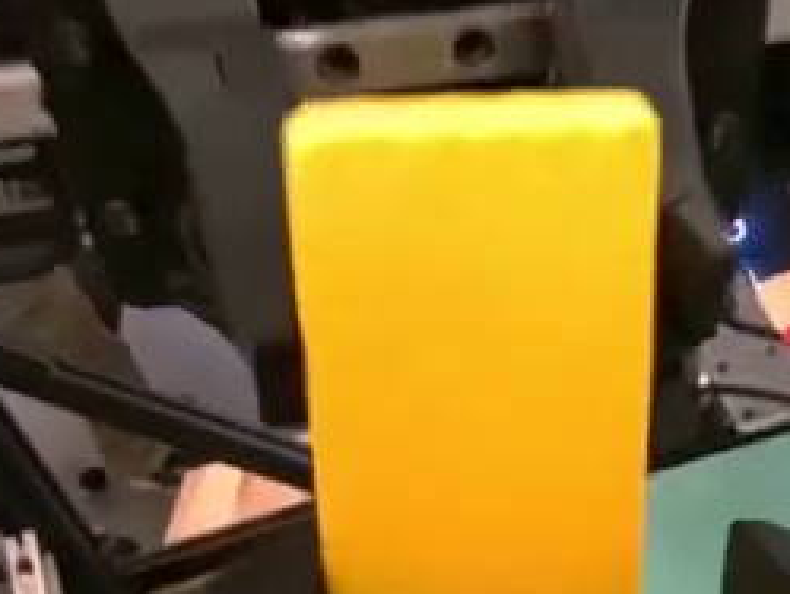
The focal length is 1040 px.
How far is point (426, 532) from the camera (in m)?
0.093
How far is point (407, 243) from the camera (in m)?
0.082
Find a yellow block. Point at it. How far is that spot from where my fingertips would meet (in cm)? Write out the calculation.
Where the fingertips would meet: at (554, 585), depth ≈ 10.9 cm
Yellow block: at (471, 198), depth ≈ 8.0 cm
Ahead = object depth − fingertip depth = 8.0 − 10.9 = -2.9 cm
Right of the fingertips ≈ -0.9 cm
Down from the fingertips ≈ -3.5 cm
Total distance = √(ahead² + right² + down²) = √((-2.9)² + (-0.9)² + (-3.5)²) = 4.6 cm
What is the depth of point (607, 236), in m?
0.082
